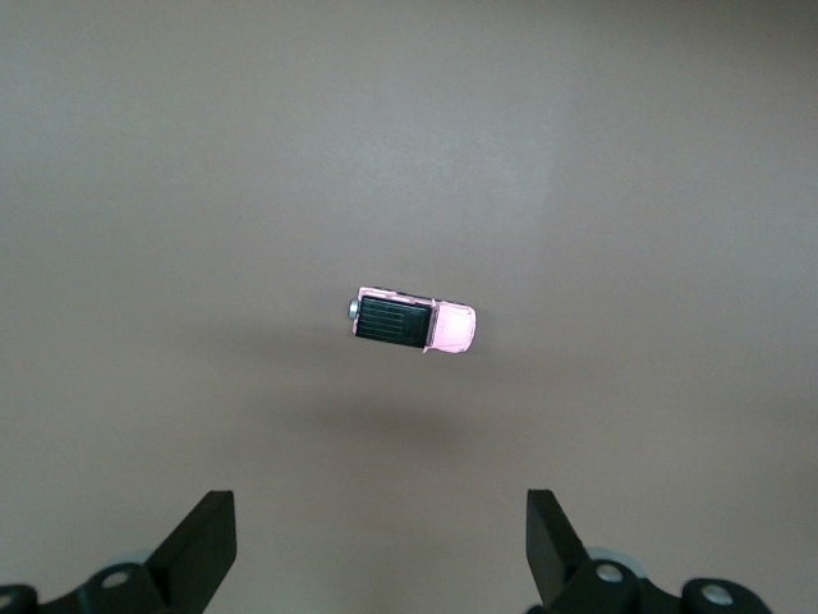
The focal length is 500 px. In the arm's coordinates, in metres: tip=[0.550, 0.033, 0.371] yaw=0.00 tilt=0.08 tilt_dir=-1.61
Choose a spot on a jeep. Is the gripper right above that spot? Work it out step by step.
Jeep: at (416, 324)
Going straight down, the gripper lands at: (403, 319)
Offset right in the image ≈ 0.012 m
Offset up in the image ≈ -0.005 m
Image right, in the arm's axes = (cos(yaw), sin(yaw)) = (cos(0.00), sin(0.00)) = (1.000, 0.000)
Image up, in the arm's axes = (-sin(yaw), cos(yaw)) = (0.000, 1.000)
Move = offset right · image right + offset up · image up = 0.012 · (1.000, 0.000) + (-0.005) · (0.000, 1.000) = (0.012, -0.005) m
Target = tip + move = (0.550, 0.033) + (0.012, -0.005) = (0.562, 0.028) m
Length of the move = √(0.012² + (-0.005)²) = 0.013 m
Lined up (within 0.02 m)? 0.013 < 0.02, so yes
